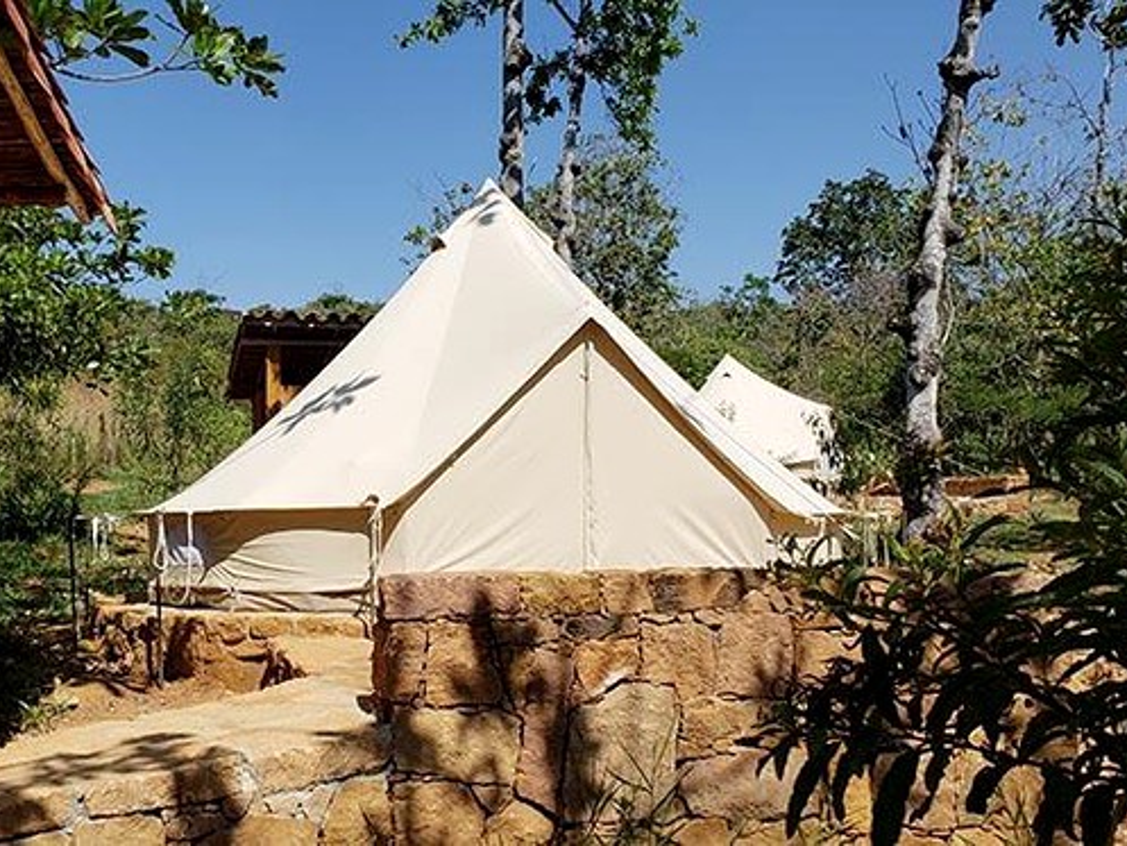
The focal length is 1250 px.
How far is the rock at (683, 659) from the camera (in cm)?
423.8
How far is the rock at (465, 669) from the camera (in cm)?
405.9
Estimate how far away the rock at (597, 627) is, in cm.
416.0
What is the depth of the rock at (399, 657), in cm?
404.3
